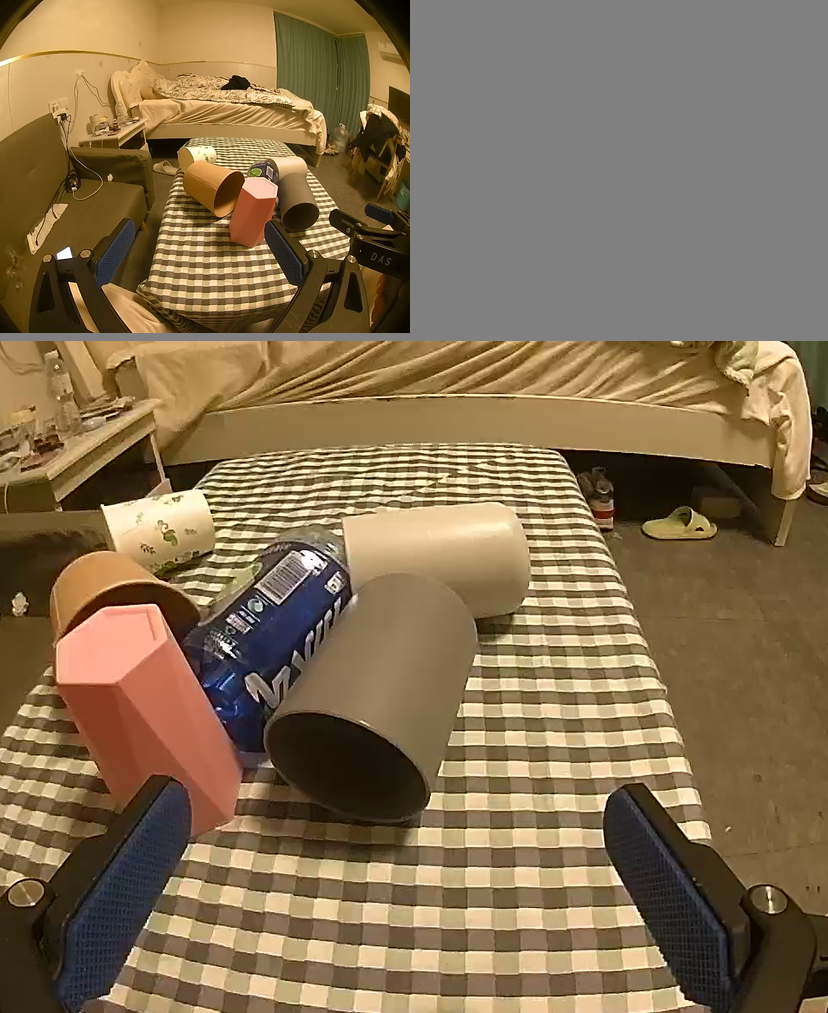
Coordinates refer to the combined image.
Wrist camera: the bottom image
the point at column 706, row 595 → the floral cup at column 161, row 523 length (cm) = 123.5
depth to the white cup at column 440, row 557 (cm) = 28.1
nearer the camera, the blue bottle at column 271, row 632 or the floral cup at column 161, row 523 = blue bottle
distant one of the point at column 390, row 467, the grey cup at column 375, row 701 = point at column 390, row 467
